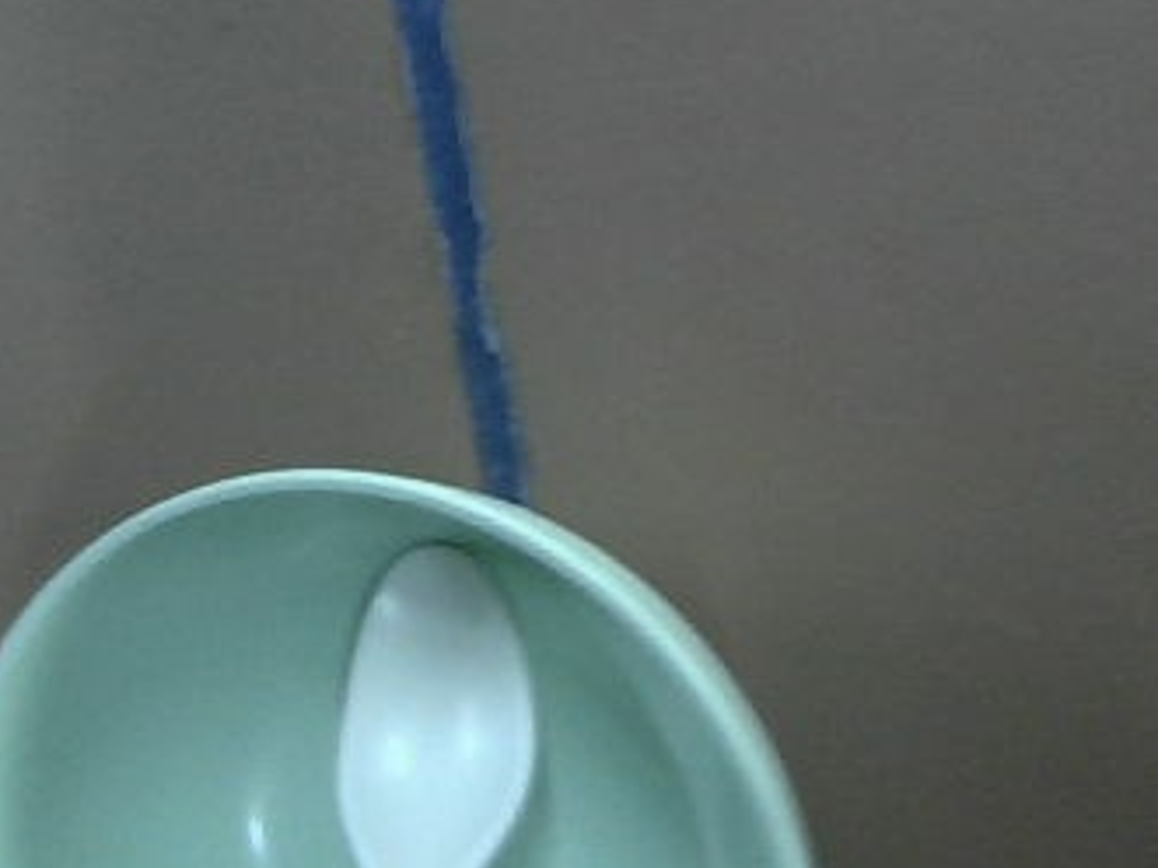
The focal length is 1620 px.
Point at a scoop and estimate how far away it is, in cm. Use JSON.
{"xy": [439, 719], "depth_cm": 26.7}
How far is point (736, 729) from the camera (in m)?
0.24
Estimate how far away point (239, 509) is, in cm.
24.7
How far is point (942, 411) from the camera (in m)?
0.26
